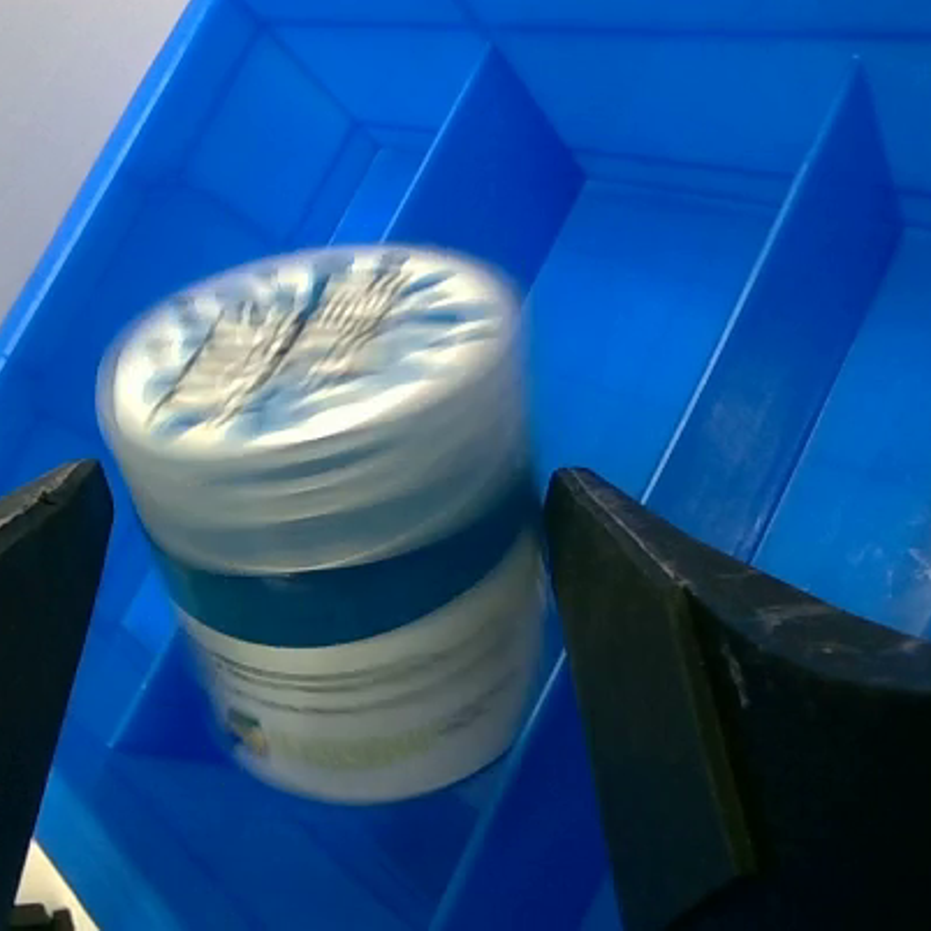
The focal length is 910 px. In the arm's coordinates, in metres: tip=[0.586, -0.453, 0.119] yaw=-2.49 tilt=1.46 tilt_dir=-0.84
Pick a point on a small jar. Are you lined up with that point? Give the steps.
Small jar: pixel (325, 561)
Where the gripper would land, going straight down: (322, 486)
Offset right in the image ≈ 0.016 m
Offset up in the image ≈ -0.022 m
Image right, in the arm's axes = (cos(yaw), sin(yaw)) = (cos(-2.49), sin(-2.49)) = (-0.795, -0.606)
Image up, in the arm's axes = (-sin(yaw), cos(yaw)) = (0.606, -0.795)
Move = offset right × image right + offset up × image up = 0.016 × (-0.795, -0.606) + (-0.022) × (0.606, -0.795) = (-0.026, 0.008) m
New position = tip + move = (0.586, -0.453) + (-0.026, 0.008) = (0.560, -0.445) m
Length of the move = √((-0.026)² + 0.008²) = 0.027 m
Lined up (within 0.02 m)? 0.027 ≥ 0.02, so no
